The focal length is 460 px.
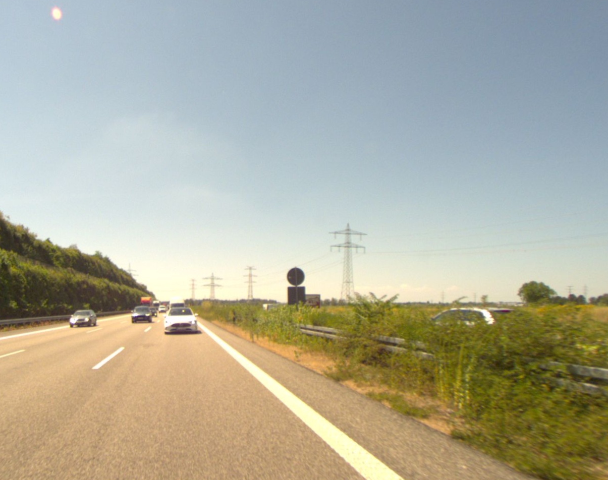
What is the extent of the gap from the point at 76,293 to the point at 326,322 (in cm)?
6296

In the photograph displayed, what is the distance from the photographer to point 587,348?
6.38 meters

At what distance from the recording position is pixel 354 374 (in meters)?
10.1

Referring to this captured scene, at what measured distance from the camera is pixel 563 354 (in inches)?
258

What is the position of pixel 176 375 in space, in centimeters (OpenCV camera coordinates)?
(-294, 310, 1000)

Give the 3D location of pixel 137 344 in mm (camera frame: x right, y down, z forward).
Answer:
(-7091, 4361, 18285)

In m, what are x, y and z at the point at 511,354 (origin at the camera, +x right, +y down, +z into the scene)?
(2.60, 1.57, 6.91)

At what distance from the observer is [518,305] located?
4379 cm

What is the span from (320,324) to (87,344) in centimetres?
1047

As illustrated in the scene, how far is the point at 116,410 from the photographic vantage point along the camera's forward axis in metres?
6.52

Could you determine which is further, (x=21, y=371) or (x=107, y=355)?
(x=107, y=355)

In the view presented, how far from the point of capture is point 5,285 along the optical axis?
3716 centimetres

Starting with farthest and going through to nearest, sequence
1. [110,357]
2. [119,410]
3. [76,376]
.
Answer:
[110,357] → [76,376] → [119,410]

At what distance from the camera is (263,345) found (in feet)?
56.4

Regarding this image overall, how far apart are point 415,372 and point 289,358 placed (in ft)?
16.5

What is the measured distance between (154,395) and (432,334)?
526 centimetres

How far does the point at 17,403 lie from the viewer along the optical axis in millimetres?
6737

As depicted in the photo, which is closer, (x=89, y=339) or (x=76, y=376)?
(x=76, y=376)

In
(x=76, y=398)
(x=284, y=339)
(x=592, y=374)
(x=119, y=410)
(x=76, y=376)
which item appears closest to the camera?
(x=592, y=374)

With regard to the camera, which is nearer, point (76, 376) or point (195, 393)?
point (195, 393)

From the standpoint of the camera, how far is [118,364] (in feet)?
39.1

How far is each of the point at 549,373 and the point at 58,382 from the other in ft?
28.2

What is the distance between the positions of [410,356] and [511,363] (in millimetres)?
1479
